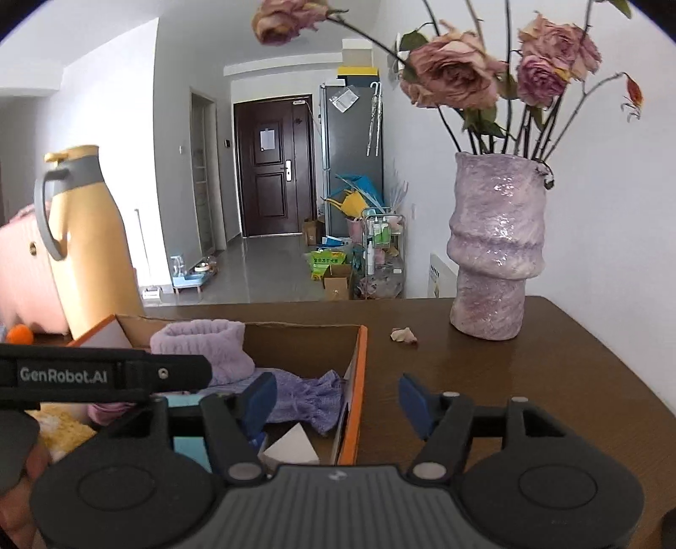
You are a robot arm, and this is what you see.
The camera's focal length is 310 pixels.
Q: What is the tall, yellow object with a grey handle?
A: A thermos jug
Q: What depth would a depth sensor at the camera report for the thermos jug at x=91, y=241?
A: 12.5 inches
Q: what is distance between the vase at x=497, y=249 and the brown worktop at x=528, y=380
A: 6.1 inches
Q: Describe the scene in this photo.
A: A brown table in a home holds an open cardboard box of soft fabric items, a yellow jug and a glossy vase of faded pink flowers. Behind it, a grey tiled floor leads to a dark brown door, with a tall grey fridge and assorted household items beside it. Black gripper parts fill the bottom of the view.
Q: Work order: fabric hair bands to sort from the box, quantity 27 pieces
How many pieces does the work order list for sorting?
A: The work order lists 27 pieces.
Q: From this vantage point, how far off is the vase at x=497, y=249?
A: 12.9 inches
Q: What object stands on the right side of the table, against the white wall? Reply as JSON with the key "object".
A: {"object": "vase of flowers"}
